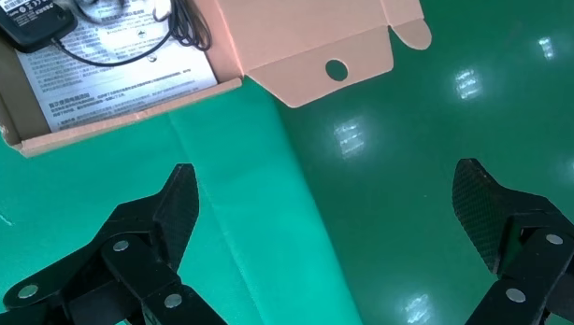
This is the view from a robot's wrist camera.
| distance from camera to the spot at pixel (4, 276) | 31.5 centimeters |
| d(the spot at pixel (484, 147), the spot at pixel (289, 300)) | 35.1 centimeters |
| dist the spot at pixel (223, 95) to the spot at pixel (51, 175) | 16.5 centimeters |
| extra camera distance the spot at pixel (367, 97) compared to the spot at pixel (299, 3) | 12.4 centimeters |
